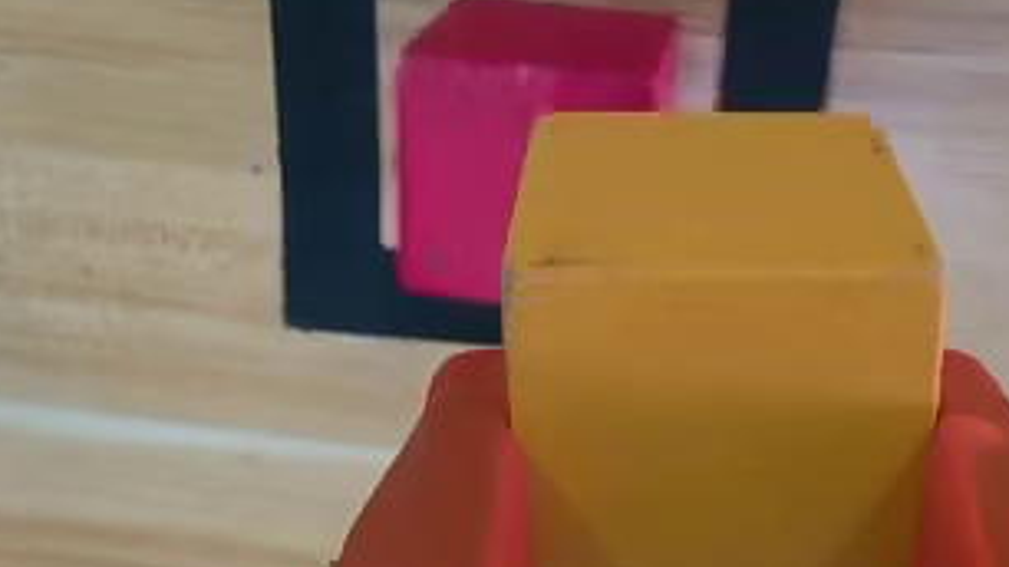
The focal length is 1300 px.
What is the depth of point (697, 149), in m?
0.139
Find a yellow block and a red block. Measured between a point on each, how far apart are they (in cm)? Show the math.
Yellow block: pixel (720, 278), depth ≈ 11.8 cm
Red block: pixel (496, 64), depth ≈ 19.4 cm
Offset in the image plane ≈ 4.6 cm
Depth offset = 19.4 − 11.8 = 7.6 cm
Distance = √(offset in the image plane² + depth offset²) = √(4.6² + 7.6²) = 8.9 cm
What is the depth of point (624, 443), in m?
0.126
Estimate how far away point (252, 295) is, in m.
0.260
